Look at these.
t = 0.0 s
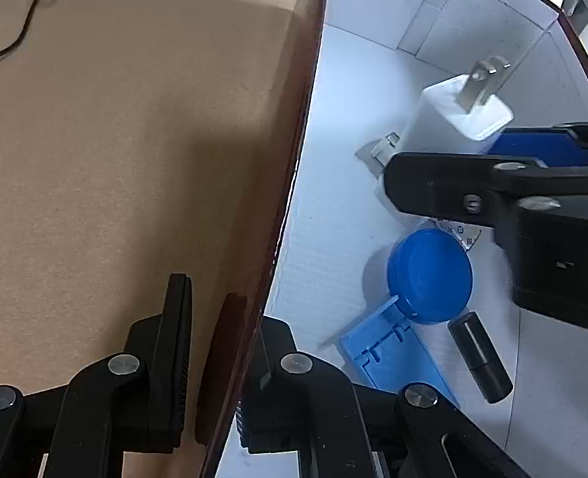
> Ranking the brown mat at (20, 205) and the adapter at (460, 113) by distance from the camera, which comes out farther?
The brown mat is further away.
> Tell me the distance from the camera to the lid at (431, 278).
Looks like 199 millimetres.
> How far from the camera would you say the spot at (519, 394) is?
The camera is 203 millimetres from the spot at (519, 394).
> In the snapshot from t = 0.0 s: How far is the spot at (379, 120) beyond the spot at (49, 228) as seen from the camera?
Around 83 millimetres, I think.
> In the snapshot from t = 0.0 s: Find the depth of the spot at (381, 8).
Around 253 millimetres.
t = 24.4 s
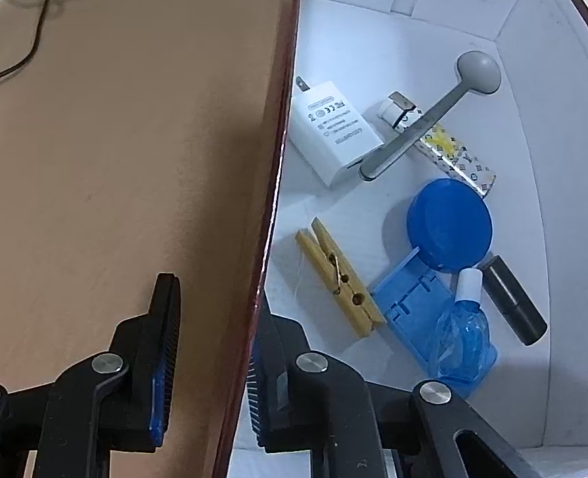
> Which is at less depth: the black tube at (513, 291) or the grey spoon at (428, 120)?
The black tube is nearer the lens.
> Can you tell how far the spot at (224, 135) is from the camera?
Maybe 213 millimetres.
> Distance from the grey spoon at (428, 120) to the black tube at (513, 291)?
Approximately 109 millimetres.
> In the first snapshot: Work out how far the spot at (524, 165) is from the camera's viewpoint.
Roughly 86 millimetres.
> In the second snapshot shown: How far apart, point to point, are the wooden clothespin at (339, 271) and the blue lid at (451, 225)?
About 67 millimetres.
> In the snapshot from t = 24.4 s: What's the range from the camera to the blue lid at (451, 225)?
That's 201 millimetres.
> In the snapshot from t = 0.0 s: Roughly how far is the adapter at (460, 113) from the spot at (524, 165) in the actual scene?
The distance is about 31 millimetres.
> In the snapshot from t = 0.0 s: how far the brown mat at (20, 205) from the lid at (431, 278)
The distance is about 207 millimetres.
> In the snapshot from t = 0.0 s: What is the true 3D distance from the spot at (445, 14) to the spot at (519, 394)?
The distance is about 254 millimetres.
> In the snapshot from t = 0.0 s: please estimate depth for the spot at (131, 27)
About 220 millimetres.
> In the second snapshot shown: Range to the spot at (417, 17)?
I'd say 279 millimetres.
